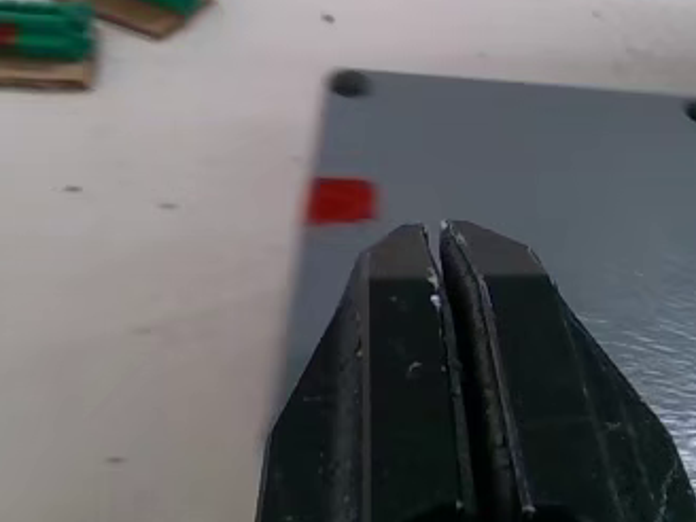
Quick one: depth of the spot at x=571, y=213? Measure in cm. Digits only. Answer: 12.4
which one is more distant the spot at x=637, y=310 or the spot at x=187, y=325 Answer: spot at x=187, y=325
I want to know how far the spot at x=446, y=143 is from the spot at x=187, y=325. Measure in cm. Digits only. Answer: 7.6
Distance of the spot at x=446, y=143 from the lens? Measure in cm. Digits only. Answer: 13.2
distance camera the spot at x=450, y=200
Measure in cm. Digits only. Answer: 12.4
